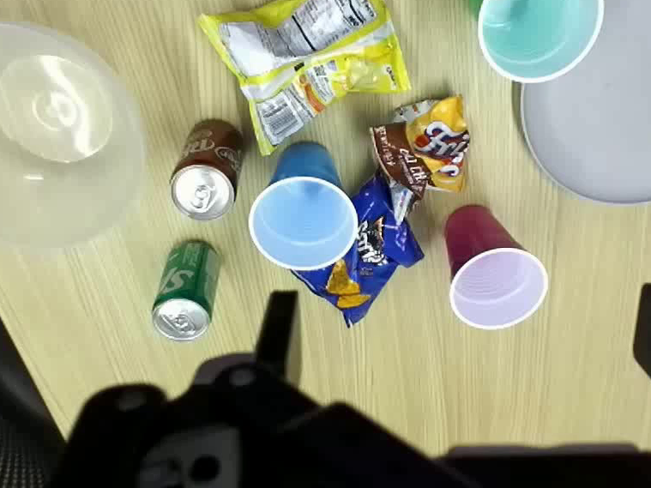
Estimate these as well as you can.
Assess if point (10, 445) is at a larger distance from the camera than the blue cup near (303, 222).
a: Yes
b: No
a
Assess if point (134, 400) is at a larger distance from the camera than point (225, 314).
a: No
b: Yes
a
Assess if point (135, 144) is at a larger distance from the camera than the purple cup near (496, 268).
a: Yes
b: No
b
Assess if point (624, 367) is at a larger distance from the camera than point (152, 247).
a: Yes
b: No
a
